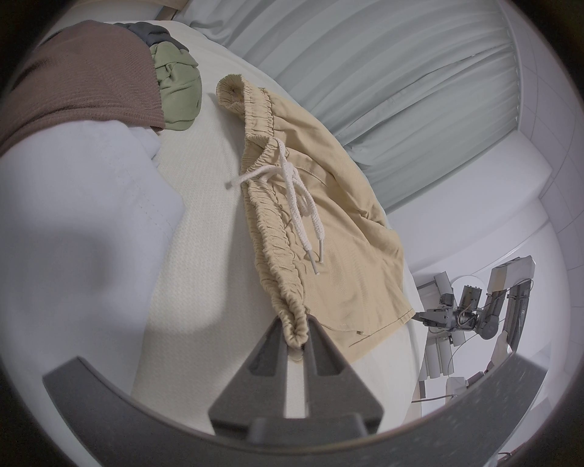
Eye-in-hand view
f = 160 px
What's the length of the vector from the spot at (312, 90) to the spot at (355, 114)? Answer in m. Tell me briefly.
Between the spot at (312, 90) and the spot at (355, 114), the distance is 0.383m.
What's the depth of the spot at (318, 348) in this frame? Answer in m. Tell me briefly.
From where the picture was taken, the spot at (318, 348) is about 0.060m away.
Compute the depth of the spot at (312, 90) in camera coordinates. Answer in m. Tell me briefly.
From where the picture was taken, the spot at (312, 90) is about 0.809m away.
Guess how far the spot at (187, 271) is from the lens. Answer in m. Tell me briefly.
The camera is separated from the spot at (187, 271) by 0.077m.
